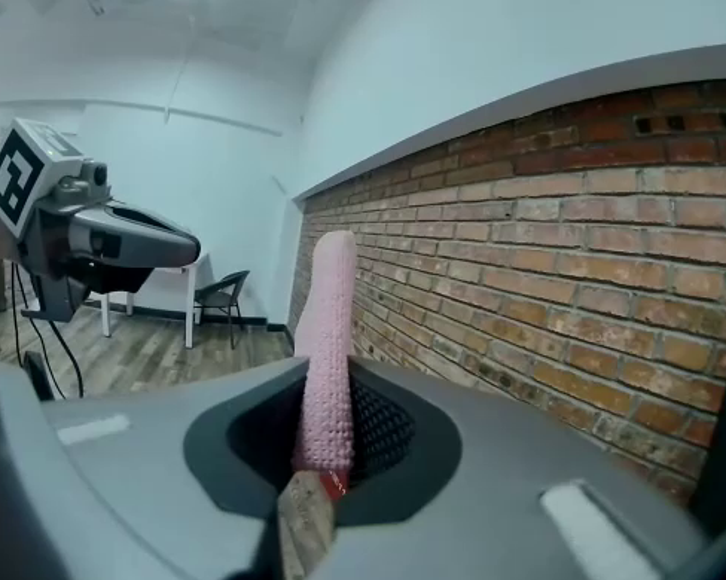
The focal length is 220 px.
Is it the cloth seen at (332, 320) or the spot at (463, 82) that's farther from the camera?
The spot at (463, 82).
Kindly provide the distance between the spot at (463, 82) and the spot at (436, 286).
About 604 millimeters.
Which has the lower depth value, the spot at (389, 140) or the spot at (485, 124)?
The spot at (485, 124).
